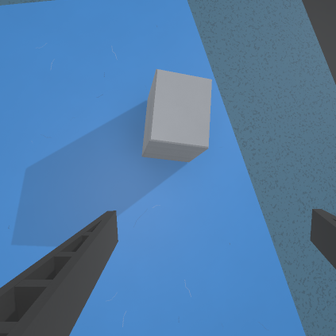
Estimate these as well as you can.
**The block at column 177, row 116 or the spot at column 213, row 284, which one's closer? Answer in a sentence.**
For the spot at column 213, row 284 versus the block at column 177, row 116, closer to the camera is the block at column 177, row 116.

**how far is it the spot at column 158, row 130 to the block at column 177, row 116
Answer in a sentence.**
distance from the spot at column 158, row 130 to the block at column 177, row 116 is roughly 1.9 centimeters

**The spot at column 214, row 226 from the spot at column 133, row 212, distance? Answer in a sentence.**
From the spot at column 214, row 226 to the spot at column 133, row 212 it is 7.9 centimeters.

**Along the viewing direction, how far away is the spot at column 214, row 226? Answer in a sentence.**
In camera coordinates, the spot at column 214, row 226 has a depth of 26.2 centimeters.

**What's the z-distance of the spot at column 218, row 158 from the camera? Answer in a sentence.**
The camera sees the spot at column 218, row 158 at a depth of 27.4 centimeters.

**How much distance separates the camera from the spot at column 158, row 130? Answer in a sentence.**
The distance between the lens and the spot at column 158, row 130 is 20.4 centimeters.

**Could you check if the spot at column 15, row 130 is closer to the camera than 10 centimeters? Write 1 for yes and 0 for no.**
0

